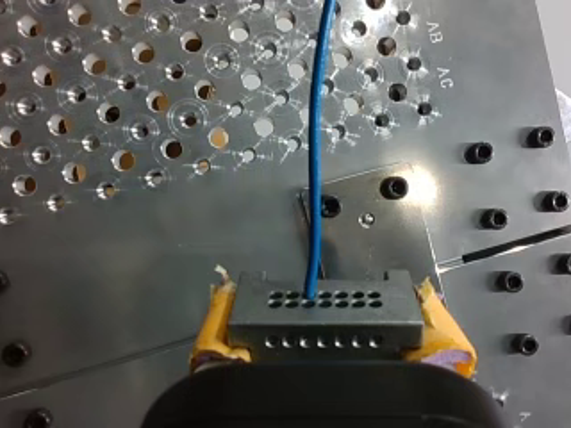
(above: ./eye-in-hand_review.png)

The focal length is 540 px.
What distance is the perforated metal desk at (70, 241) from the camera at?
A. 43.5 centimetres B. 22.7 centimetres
B
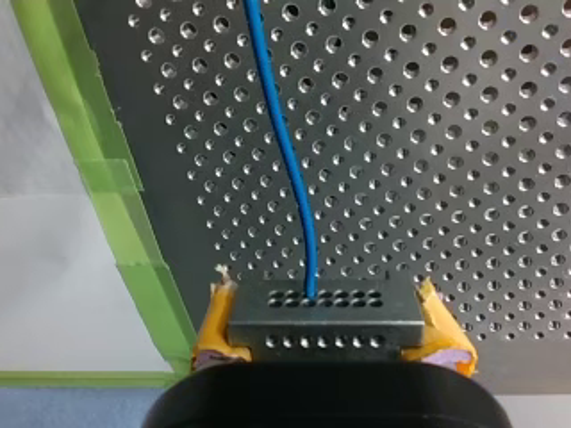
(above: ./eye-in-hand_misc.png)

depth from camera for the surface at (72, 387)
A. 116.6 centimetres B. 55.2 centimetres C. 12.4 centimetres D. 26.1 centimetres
B
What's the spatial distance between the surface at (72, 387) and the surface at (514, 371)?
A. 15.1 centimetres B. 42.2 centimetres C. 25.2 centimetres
B
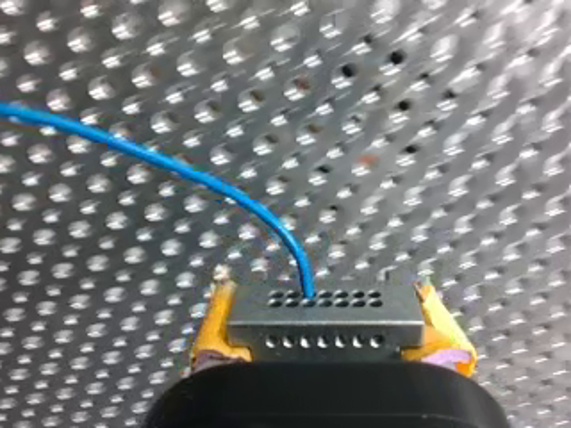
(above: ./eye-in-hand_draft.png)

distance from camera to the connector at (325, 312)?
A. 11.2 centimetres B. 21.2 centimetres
A
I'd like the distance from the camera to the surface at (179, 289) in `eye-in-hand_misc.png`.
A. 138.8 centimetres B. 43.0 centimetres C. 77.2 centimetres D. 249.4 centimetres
B
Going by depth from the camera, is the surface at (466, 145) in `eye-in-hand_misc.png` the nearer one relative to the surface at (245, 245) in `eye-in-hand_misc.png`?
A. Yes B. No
A
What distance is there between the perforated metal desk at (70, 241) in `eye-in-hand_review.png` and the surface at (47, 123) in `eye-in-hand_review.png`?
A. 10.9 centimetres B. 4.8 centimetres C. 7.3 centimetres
B
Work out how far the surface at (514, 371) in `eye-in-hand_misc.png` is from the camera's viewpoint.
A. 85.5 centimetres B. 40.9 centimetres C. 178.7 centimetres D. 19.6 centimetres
B
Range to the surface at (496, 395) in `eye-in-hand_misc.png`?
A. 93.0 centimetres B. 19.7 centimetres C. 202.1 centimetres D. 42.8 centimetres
D
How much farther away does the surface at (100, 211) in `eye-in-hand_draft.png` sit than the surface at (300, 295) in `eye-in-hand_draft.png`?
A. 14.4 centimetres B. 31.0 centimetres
A
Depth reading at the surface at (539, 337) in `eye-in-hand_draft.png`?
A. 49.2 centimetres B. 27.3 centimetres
B
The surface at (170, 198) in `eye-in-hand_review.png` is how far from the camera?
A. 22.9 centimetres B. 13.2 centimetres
A
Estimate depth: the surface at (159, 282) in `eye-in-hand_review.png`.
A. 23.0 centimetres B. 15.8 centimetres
A
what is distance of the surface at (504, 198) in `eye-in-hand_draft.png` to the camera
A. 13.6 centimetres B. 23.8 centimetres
B
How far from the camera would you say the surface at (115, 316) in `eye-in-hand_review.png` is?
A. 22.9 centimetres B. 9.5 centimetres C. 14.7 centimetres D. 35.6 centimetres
A
